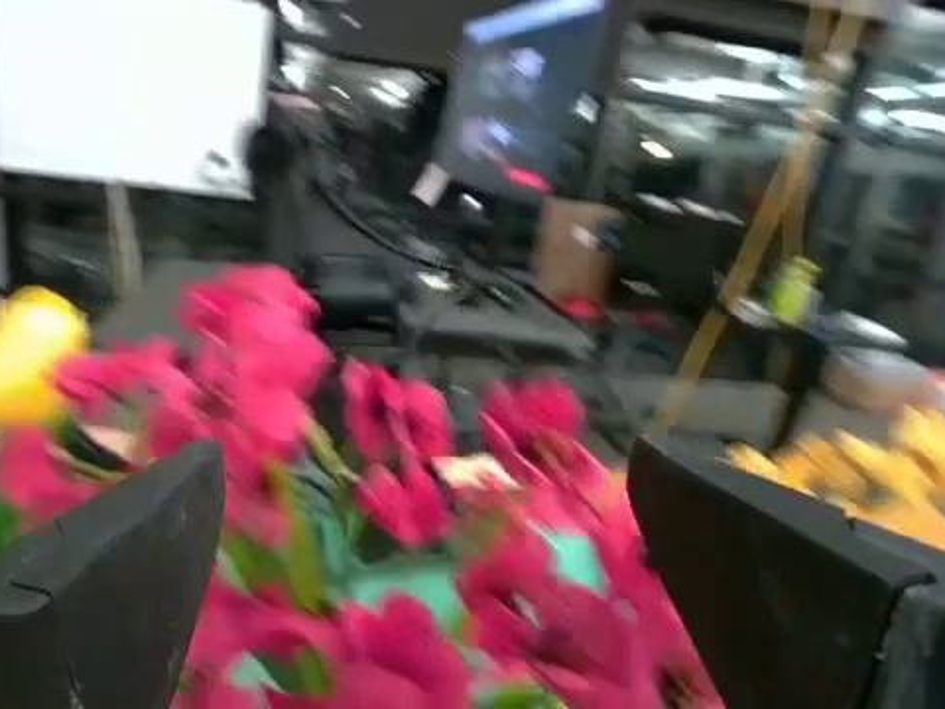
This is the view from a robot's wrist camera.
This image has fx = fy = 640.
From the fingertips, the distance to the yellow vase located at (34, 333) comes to 6.2 inches.
